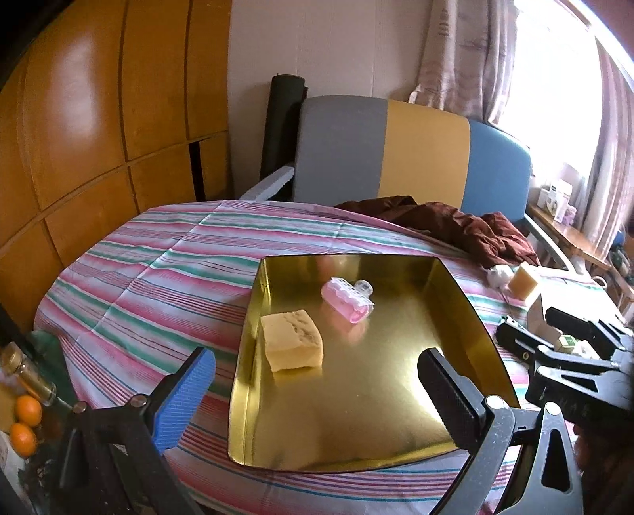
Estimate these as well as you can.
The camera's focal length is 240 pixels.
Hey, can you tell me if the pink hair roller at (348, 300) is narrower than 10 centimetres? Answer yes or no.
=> Yes
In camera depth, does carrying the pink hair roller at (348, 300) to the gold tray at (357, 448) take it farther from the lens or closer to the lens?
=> closer
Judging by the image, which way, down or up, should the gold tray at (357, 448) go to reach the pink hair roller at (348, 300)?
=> up
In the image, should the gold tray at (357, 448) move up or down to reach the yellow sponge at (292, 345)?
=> up
